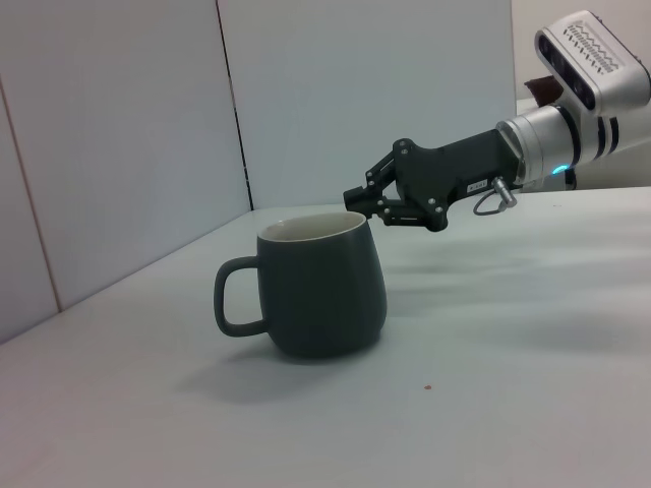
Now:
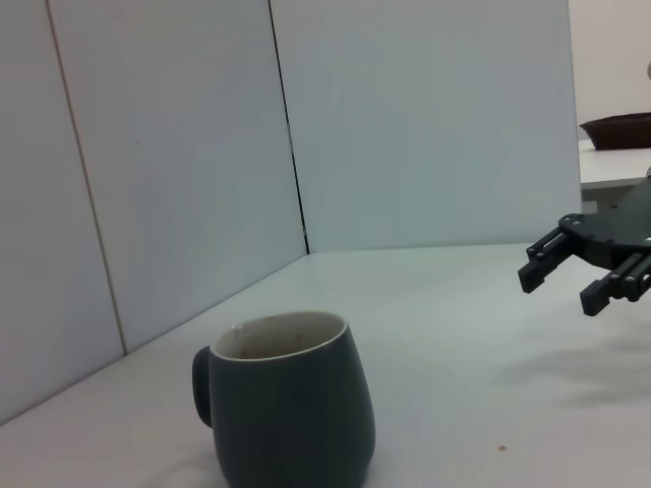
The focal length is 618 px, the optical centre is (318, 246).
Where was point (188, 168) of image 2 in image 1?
[123, 119]
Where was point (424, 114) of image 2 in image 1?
[367, 66]
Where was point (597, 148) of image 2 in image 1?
[540, 106]
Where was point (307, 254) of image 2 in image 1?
[251, 210]
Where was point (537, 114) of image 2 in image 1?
[477, 67]
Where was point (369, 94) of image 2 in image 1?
[312, 45]
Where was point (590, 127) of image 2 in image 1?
[533, 85]
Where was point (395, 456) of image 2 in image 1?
[327, 398]
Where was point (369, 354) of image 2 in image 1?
hidden
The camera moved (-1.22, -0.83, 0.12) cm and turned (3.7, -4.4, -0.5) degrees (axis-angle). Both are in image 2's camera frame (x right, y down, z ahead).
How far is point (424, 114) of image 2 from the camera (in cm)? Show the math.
In image 1: (367, 66)
Lens distortion: small
Corrected for the turn = (367, 66) rotated by (-3.7, 4.4, 0.5) degrees = (415, 108)
Parallax in x = 415 - 424 = -9 px, too small to triangulate
Depth ≈ 85.8 cm
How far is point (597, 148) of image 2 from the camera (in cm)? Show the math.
In image 1: (540, 106)
Lens distortion: small
Corrected for the turn = (540, 106) rotated by (-3.7, 4.4, 0.5) degrees = (593, 146)
Parallax in x = 593 - 597 = -4 px, too small to triangulate
Depth ≈ 206.5 cm
